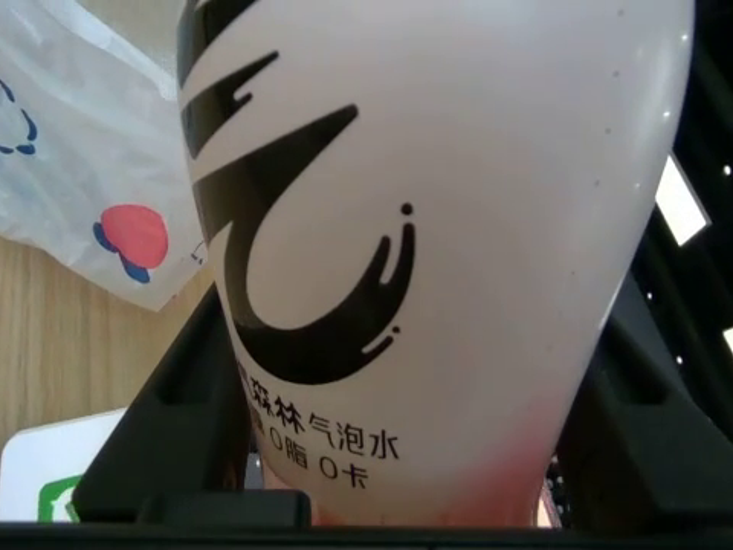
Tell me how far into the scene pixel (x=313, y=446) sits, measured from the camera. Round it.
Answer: About 3 in.
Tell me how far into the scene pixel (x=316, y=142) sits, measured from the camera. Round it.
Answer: About 2 in.
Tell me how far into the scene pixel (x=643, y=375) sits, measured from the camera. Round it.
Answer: About 3 in.
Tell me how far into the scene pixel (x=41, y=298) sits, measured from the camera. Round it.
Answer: About 7 in.
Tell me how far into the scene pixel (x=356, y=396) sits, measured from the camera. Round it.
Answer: About 3 in.
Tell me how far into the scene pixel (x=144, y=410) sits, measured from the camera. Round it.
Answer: About 3 in.
